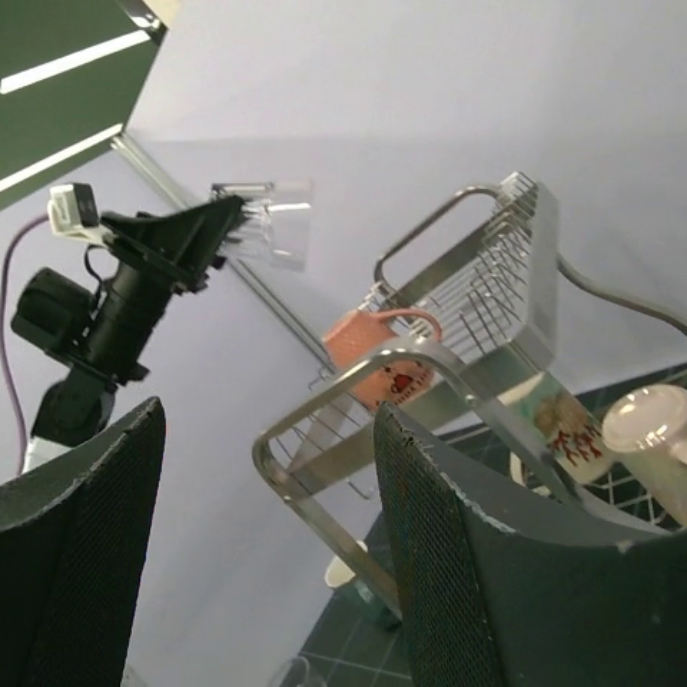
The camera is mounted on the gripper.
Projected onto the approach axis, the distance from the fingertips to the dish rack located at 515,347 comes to 5.6 in.
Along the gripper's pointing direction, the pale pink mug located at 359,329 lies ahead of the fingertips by 9.3 in.
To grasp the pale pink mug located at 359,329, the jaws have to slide right.
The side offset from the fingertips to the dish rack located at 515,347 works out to 6.0 in to the right.
